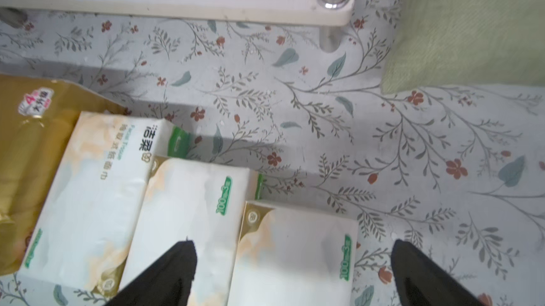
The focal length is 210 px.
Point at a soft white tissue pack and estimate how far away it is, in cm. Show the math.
Location: (197, 194)
Edges: (136, 226), (235, 253)
Size in the image = sqrt((235 - 136)^2 + (253 - 226)^2) = 103 px
Real size ≈ 8.4 cm
Distance from the camera = focal length * real size / size in the image = 210 * 8.4 / 103 = 17.1 cm
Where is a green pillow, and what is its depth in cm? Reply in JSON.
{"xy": [501, 15], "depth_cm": 13.5}
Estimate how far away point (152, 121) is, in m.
0.197
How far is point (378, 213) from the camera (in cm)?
20.5
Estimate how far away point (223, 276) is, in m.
0.154
